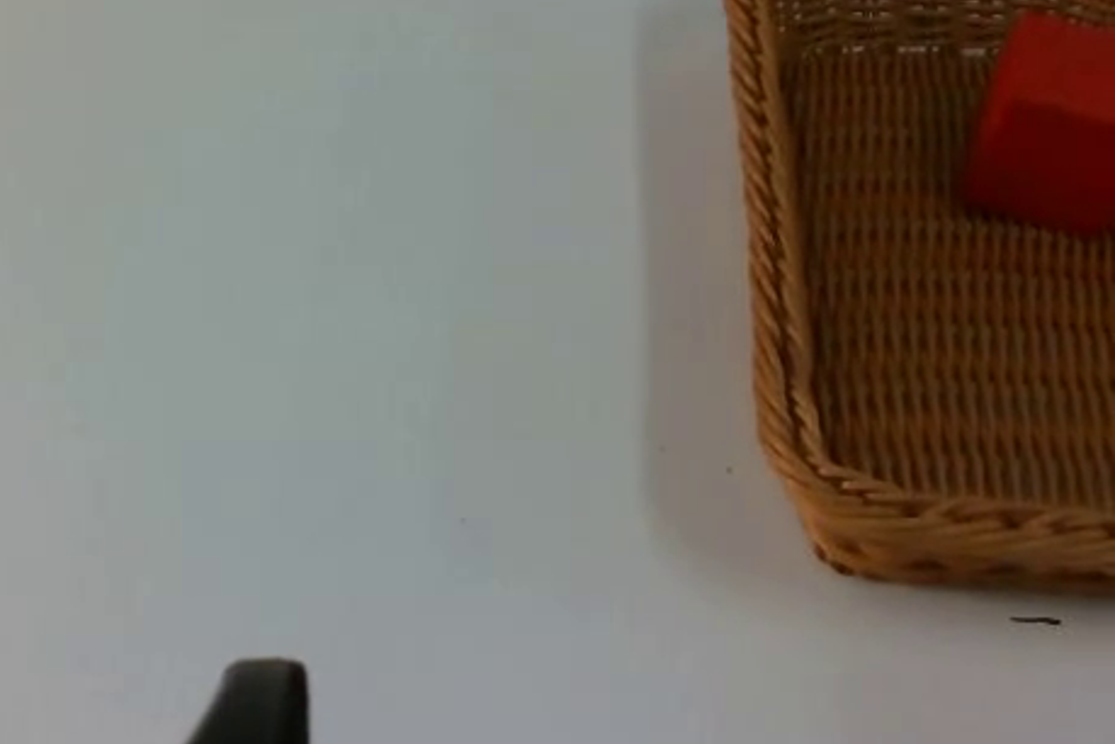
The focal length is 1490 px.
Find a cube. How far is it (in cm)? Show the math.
Pixel: (1048, 130)
Opposite edges: (1037, 13), (1037, 224)
Span in the image = 224 − 13 = 211 px
Actual span ≈ 7.1 cm
Depth = focal length × actual span ÷ span in the image = 1490 × 7.1 ÷ 211 = 50.1 cm
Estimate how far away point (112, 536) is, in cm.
46.9
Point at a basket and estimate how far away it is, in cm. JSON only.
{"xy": [763, 273], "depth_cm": 44.6}
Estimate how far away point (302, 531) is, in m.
0.468
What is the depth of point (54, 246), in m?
0.552
